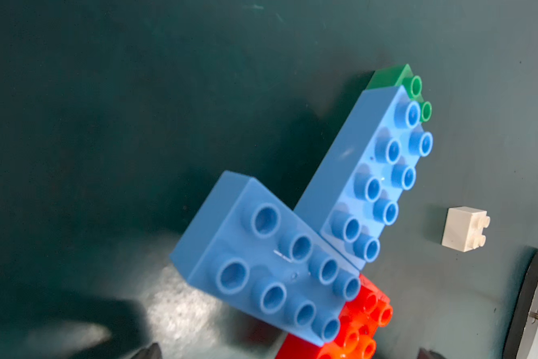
distant one of the small white brick at (467, 220), the blue brick at (249, 254):
the small white brick
gripper opening for the small white brick at (467, 220):
3cm
